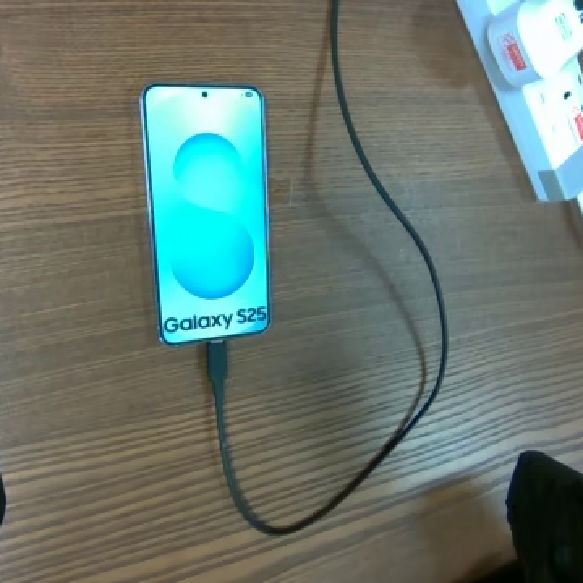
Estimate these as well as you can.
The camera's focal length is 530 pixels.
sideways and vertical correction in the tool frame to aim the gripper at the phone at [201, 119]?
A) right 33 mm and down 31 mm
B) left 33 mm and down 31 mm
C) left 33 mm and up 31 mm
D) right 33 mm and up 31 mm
C
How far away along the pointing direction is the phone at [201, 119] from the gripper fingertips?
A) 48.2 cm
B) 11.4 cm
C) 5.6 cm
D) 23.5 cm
D
